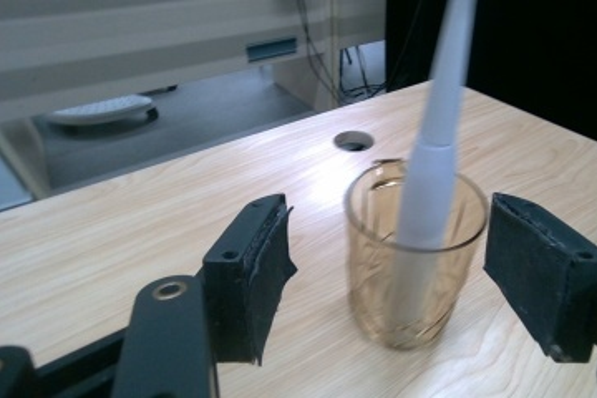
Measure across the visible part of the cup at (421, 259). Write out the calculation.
Actual size ~ 6.5 cm
Edge pixels: (350, 242), (468, 271)
Apparent size = sqrt((468 - 350)**2 + (271 - 242)**2) = 122 px
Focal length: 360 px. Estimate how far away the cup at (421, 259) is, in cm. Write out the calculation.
Distance from the camera = focal length * actual size / apparent size = 360 * 6.5 / 122 = 19.2 cm
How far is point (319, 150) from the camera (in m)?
0.422
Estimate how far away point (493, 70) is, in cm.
129.0
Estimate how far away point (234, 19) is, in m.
1.229
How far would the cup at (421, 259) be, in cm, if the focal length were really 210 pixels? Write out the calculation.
Distance from the camera = focal length * actual size / apparent size = 210 * 6.5 / 122 = 11.2 cm
